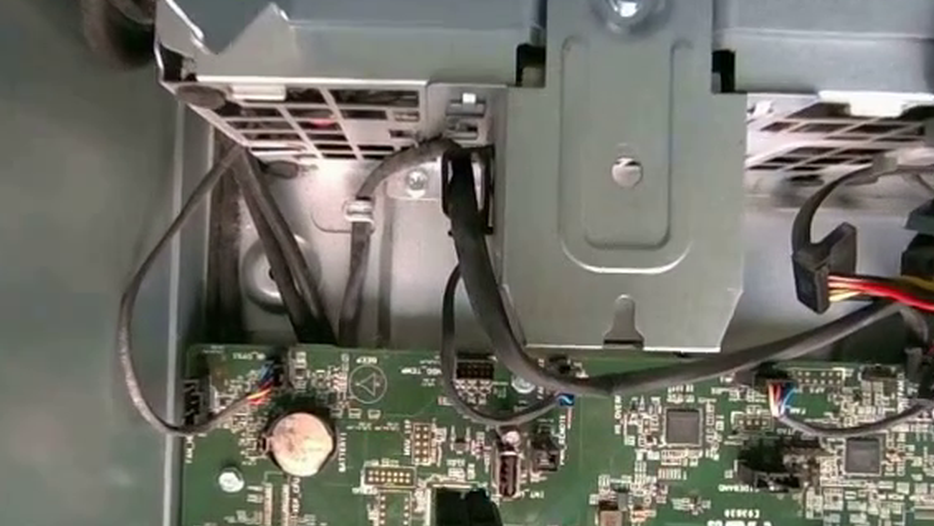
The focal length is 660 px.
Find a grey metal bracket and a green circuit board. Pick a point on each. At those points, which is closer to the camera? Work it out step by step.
Grey metal bracket: pixel (620, 179), depth ~ 13.3 cm
Green circuit board: pixel (635, 485), depth ~ 21.5 cm
Compare the depths: 13.3 < 21.5
Answer: grey metal bracket
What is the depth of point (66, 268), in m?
0.151
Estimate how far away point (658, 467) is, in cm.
21.5
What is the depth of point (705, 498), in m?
0.214
